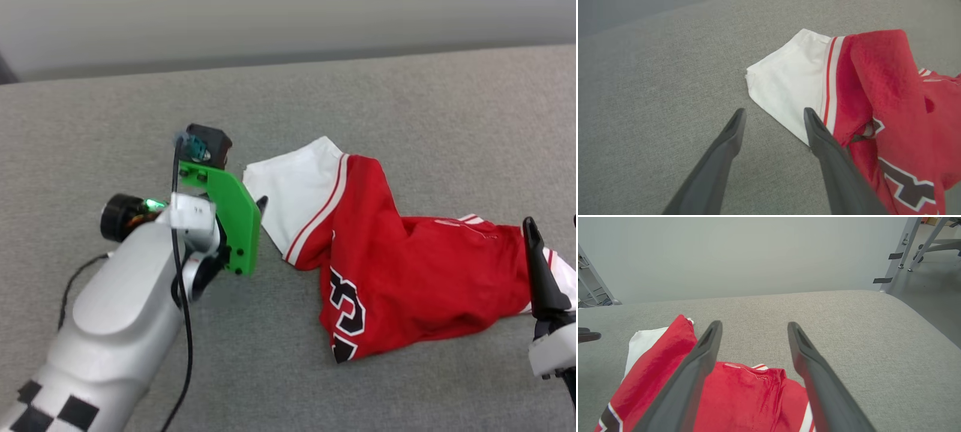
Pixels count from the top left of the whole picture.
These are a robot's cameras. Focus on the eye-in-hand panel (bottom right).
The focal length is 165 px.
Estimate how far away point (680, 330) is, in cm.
24.0
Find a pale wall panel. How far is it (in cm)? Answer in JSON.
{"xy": [735, 241], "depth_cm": 56.9}
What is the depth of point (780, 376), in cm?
20.5
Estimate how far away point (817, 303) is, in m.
0.400
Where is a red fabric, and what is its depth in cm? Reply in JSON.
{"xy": [742, 392], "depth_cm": 19.9}
